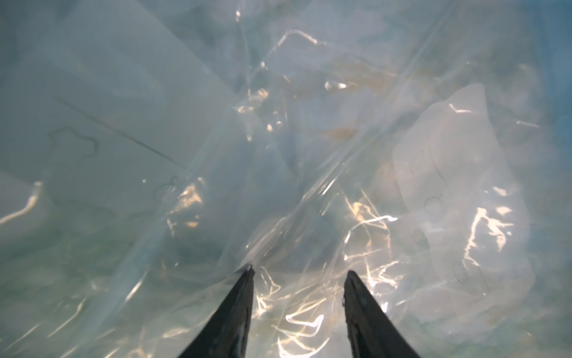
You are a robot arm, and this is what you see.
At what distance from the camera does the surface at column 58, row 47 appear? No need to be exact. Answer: 7 cm.
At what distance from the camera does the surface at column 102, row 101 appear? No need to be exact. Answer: 7 cm.
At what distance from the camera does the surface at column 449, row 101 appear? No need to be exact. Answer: 9 cm.
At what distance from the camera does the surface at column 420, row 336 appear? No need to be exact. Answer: 14 cm.
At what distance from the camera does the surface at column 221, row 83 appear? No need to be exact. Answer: 8 cm.
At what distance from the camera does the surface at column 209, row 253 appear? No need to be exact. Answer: 10 cm.
